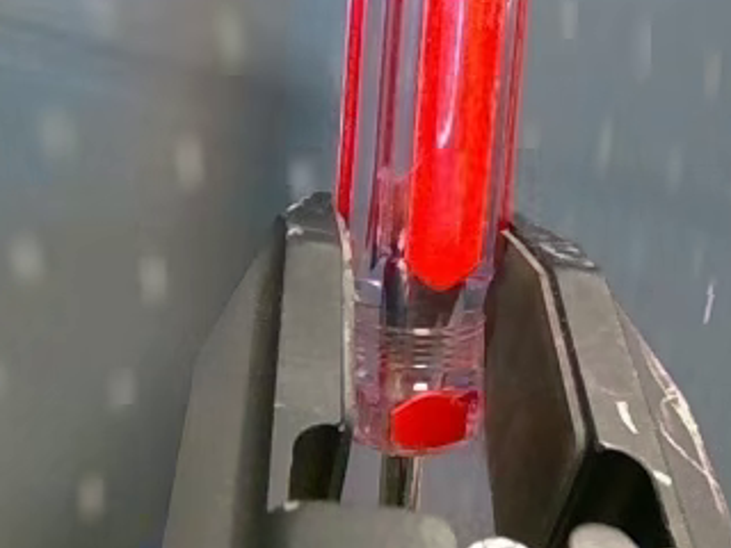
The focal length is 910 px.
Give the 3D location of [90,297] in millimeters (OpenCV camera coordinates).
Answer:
(-53, 5, 171)

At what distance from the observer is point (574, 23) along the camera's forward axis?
0.191 meters

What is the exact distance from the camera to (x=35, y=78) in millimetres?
154

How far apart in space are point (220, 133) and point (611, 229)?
100 mm

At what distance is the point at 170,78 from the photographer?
16.4cm

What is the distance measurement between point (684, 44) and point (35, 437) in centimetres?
16.6

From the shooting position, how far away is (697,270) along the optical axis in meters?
0.236

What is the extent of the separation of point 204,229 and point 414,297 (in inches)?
1.71

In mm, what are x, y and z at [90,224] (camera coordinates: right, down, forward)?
(-52, -9, 167)

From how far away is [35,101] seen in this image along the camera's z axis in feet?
0.510

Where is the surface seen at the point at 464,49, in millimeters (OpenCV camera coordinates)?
(17, -40, 158)

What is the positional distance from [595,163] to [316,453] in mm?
117

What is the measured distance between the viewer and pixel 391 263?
170 mm

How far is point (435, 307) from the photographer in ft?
0.562

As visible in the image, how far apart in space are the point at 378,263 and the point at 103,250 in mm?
52

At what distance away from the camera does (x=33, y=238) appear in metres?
0.163

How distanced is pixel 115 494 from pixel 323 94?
92 mm

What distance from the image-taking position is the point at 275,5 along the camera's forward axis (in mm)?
167
